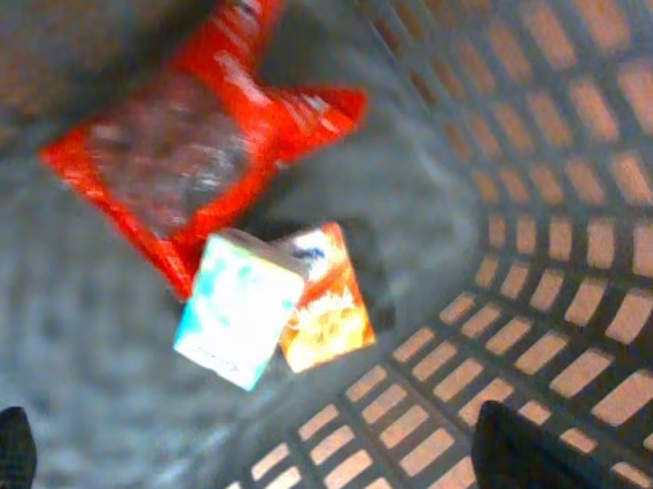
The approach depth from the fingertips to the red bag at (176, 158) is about 17.4 cm.
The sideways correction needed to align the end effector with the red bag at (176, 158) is 3.9 cm to the left.
